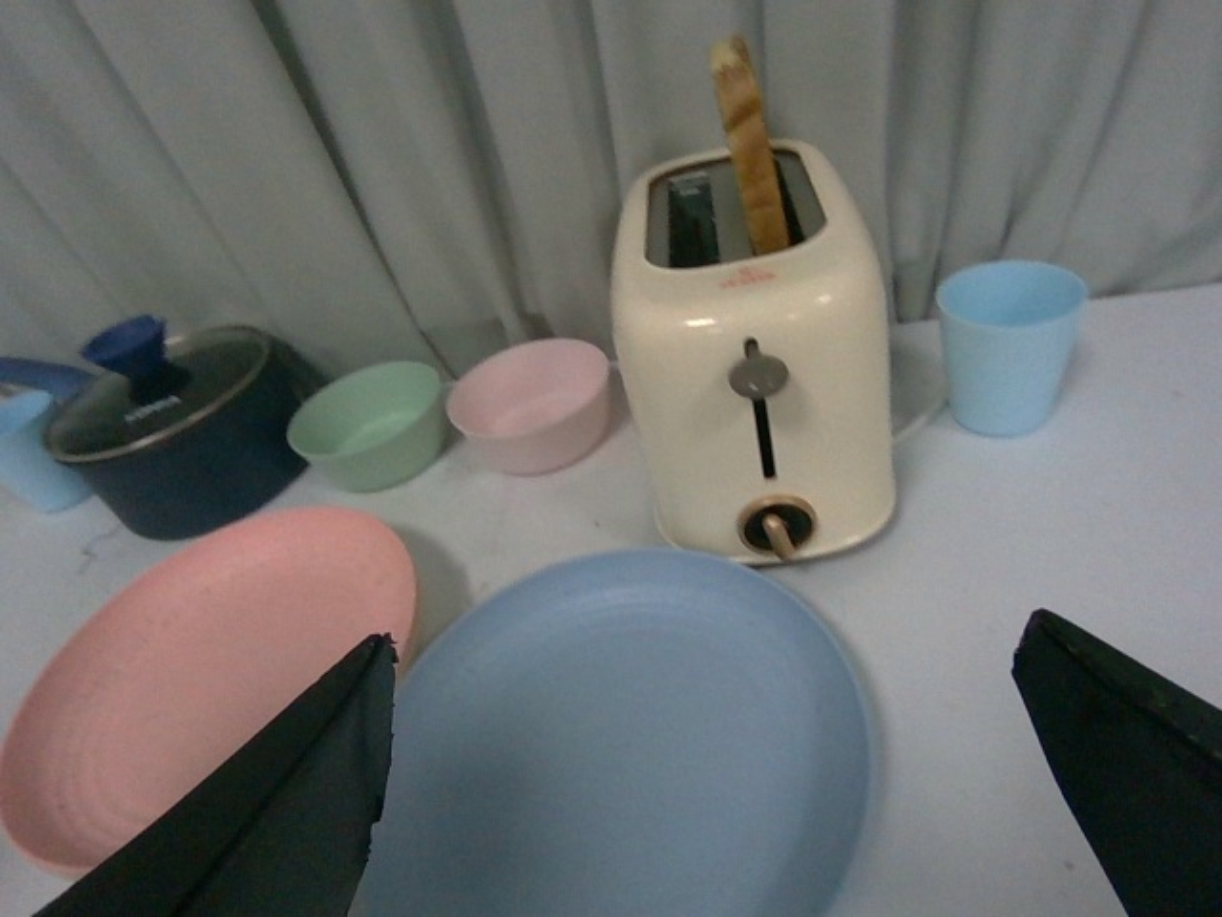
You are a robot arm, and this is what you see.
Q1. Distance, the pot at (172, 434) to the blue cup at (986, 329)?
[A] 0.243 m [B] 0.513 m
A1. B

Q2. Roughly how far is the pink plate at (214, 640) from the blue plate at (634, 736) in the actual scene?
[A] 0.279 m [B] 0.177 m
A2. A

